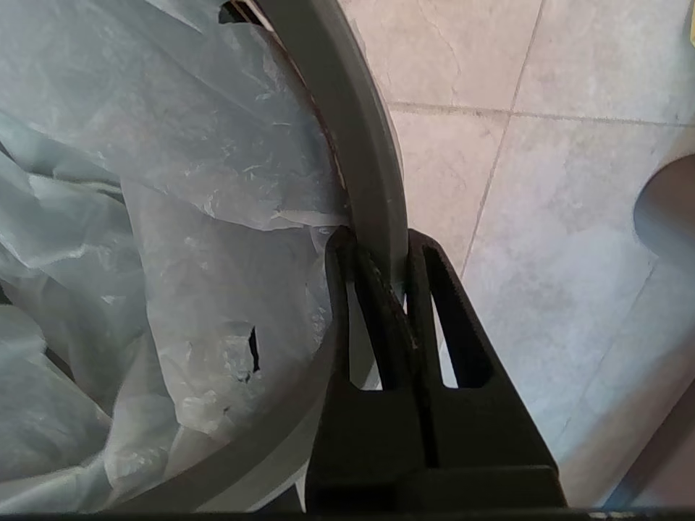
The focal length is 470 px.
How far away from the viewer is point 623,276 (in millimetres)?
608

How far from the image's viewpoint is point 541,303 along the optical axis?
0.593 meters

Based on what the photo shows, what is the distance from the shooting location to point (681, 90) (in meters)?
0.453

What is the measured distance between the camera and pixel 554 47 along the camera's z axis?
15.55 inches

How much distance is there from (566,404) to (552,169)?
451 millimetres

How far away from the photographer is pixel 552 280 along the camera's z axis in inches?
22.61

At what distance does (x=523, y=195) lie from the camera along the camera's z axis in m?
0.486

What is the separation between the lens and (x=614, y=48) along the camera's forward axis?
0.408 m

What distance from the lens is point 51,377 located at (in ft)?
0.687

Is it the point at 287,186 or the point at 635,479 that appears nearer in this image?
the point at 287,186

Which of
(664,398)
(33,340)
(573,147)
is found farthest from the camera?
(664,398)

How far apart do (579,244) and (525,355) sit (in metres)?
0.183

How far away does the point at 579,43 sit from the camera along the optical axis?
0.398 metres

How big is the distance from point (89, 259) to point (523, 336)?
1.797ft

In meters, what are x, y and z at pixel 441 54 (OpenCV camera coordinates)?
(0.078, -0.169, 0.379)

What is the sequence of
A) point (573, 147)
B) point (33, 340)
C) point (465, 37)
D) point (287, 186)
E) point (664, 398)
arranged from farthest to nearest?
point (664, 398)
point (573, 147)
point (465, 37)
point (33, 340)
point (287, 186)

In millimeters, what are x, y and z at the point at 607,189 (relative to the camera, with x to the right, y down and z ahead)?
(294, -79, 513)

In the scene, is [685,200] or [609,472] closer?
[685,200]

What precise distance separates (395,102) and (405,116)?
0.016 m

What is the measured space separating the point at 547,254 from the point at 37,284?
0.505 m

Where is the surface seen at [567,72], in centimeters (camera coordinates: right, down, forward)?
(20.0, -17.0, 41.4)

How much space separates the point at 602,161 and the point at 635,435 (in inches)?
25.66

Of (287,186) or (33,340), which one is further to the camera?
(33,340)
